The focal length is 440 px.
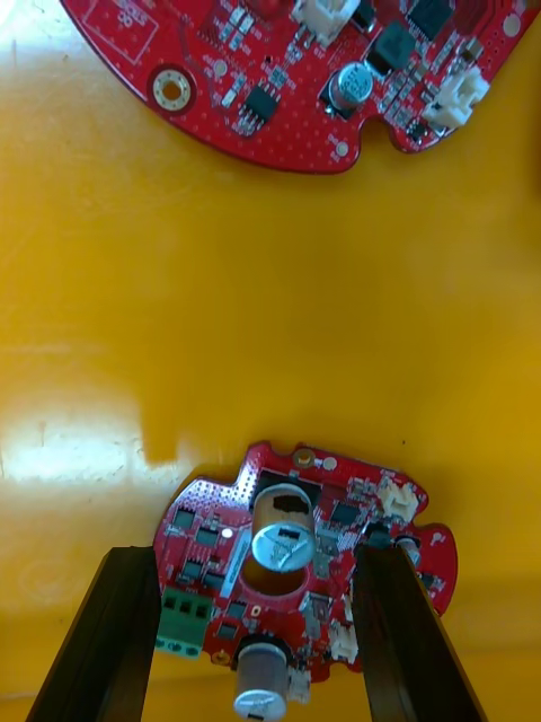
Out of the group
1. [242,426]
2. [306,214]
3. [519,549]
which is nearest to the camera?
[306,214]

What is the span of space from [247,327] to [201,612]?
90mm

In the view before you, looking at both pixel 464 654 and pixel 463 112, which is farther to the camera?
pixel 464 654

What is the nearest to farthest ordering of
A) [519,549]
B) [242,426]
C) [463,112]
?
[463,112] < [242,426] < [519,549]

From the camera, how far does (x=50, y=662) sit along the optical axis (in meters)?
0.150

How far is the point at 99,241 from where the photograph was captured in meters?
0.096

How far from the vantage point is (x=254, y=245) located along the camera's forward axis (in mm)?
100

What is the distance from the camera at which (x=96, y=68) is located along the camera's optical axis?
83mm

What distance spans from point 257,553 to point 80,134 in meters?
0.101

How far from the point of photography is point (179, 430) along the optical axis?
117mm

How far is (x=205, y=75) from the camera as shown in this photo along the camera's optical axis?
0.240 feet

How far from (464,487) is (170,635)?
97 mm

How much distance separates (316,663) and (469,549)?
0.208 ft

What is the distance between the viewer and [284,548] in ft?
0.351

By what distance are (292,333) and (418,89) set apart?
0.185 ft

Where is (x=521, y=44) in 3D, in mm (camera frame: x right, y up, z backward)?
(53, 61, -88)

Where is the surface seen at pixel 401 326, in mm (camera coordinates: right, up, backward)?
(36, 6, -112)

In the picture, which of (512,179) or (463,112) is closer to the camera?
(463,112)

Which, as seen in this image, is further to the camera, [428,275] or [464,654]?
[464,654]

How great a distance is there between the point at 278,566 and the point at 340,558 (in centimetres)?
2.7

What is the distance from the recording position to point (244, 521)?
0.126 m

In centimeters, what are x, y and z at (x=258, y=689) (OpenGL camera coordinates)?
(0.0, -9.9, -12.7)

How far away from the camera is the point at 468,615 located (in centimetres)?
16.1
